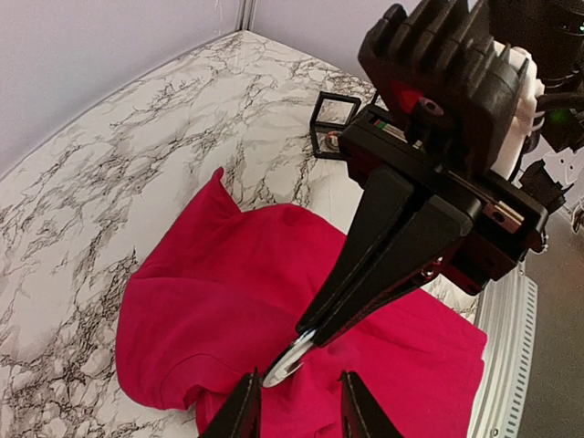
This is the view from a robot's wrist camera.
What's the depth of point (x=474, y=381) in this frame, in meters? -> Looks like 0.311m.
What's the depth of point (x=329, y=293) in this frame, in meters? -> Looks like 0.123m.
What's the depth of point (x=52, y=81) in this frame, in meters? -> Looks like 0.351m.
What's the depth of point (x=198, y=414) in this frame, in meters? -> Looks like 0.238m.
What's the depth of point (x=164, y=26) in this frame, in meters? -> Looks like 0.499m.
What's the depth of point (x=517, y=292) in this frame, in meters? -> Looks like 0.414m.
